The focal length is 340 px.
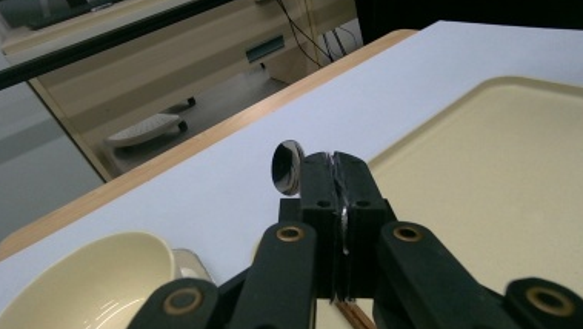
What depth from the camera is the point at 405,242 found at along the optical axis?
68 millimetres

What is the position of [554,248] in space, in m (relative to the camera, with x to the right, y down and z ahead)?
(0.182, 0.058, 0.227)

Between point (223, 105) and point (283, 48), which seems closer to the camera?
point (283, 48)

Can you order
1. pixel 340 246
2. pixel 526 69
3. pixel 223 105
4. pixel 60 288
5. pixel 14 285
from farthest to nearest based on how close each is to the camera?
pixel 223 105, pixel 526 69, pixel 14 285, pixel 60 288, pixel 340 246

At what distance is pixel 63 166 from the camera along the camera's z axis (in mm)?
1254

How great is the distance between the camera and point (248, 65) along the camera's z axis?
1563 mm

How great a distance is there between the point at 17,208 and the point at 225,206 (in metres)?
1.265

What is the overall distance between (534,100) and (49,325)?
0.491 metres

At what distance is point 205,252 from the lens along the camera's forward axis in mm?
309

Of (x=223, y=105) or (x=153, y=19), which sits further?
(x=223, y=105)

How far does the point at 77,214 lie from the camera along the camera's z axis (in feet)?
1.489

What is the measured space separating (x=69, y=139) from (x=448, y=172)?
1.354m

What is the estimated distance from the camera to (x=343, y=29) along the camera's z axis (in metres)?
1.843

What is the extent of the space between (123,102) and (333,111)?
1.137 meters

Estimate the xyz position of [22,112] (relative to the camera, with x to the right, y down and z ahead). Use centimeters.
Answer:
(-90.8, -17.4, 112.6)

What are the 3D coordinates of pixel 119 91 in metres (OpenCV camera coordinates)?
(-0.669, -0.284, 1.296)

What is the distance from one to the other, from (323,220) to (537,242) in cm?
23.0

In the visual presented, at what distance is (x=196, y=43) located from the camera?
1388 mm

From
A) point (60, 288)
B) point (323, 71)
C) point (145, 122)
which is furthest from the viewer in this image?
point (145, 122)

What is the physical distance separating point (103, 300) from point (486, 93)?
0.448m

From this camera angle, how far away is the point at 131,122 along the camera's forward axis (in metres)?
1.366

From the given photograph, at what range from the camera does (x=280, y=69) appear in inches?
81.77

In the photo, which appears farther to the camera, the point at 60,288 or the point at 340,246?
the point at 60,288
